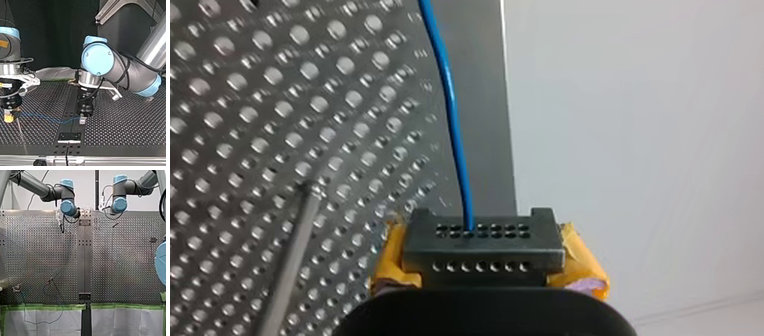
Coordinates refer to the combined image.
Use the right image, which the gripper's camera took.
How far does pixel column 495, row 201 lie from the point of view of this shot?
Approx. 31.1cm.
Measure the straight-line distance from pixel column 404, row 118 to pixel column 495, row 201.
Approx. 8.6cm.
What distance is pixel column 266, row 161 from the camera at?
Approx. 27.7cm.
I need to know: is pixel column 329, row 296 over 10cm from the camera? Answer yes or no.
Yes.
